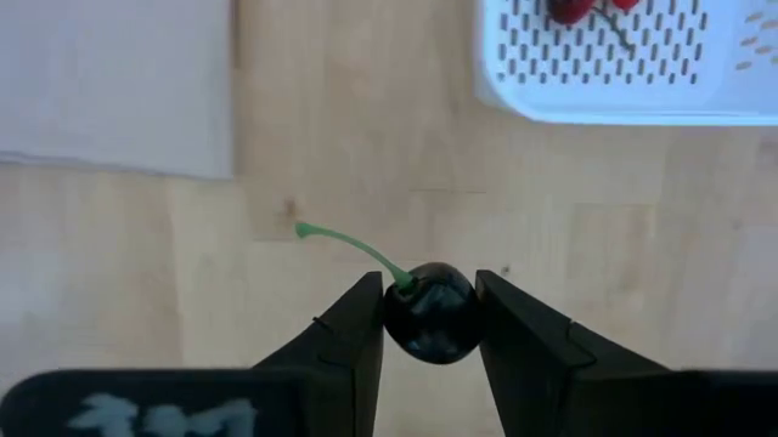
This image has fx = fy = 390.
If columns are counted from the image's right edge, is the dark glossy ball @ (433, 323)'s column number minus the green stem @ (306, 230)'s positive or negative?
Negative

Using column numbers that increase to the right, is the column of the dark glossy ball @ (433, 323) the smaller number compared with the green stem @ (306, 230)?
No

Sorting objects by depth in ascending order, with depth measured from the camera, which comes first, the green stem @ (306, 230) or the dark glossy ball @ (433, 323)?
The dark glossy ball

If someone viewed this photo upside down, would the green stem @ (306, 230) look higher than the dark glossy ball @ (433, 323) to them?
No

